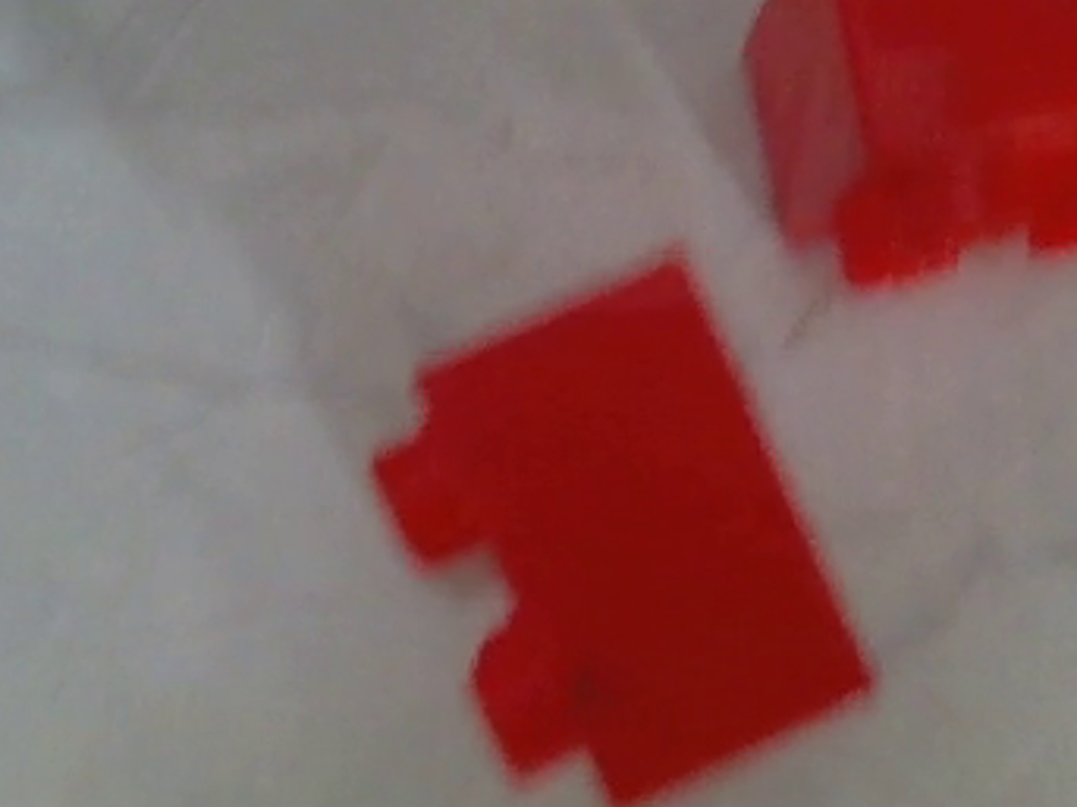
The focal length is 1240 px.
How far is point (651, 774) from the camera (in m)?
0.078
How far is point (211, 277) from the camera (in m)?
0.108
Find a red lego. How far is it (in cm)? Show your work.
Pixel: (588, 447)
Edge pixels: (513, 335), (713, 768)
Apparent span = √((713 − 513)² + (768 − 335)²) = 477 px
Actual span ≈ 3.0 cm
Distance = focal length × actual span / apparent span = 1240 × 3.0 / 477 = 7.8 cm
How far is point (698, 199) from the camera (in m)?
0.110
